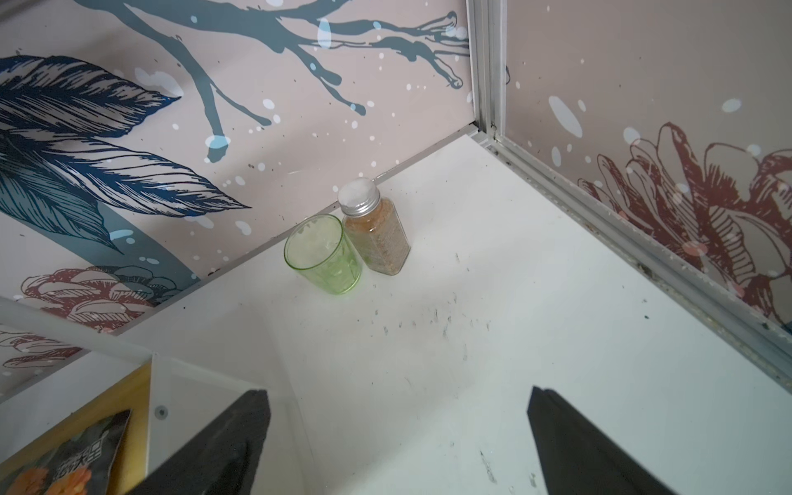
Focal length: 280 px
the marigold packet from gripper fingertips (mm)	222
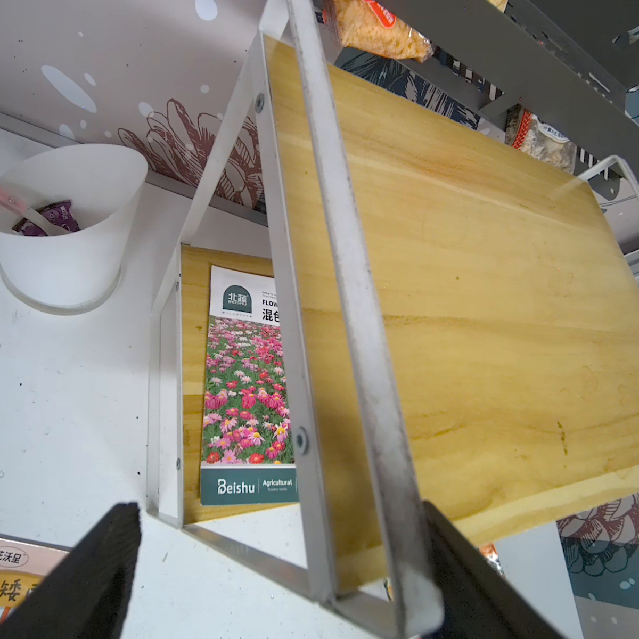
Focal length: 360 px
the white bowl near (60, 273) from gripper fingertips (mm)	298
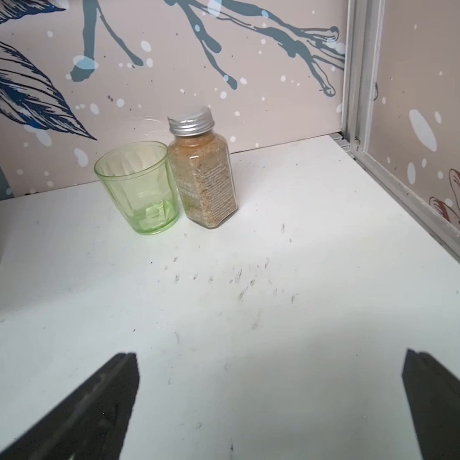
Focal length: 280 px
the green cup from gripper fingertips (mm)	235
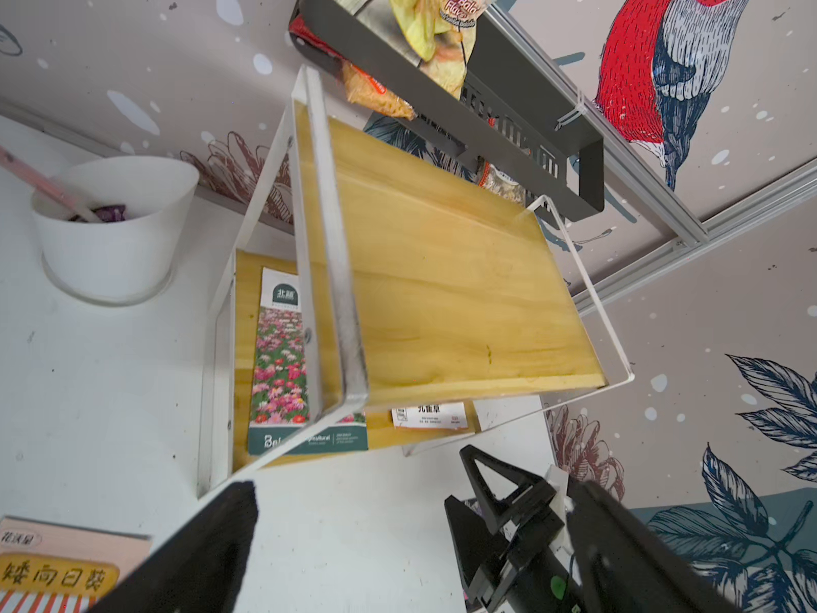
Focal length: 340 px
the white bowl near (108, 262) from gripper fingertips (mm)	392
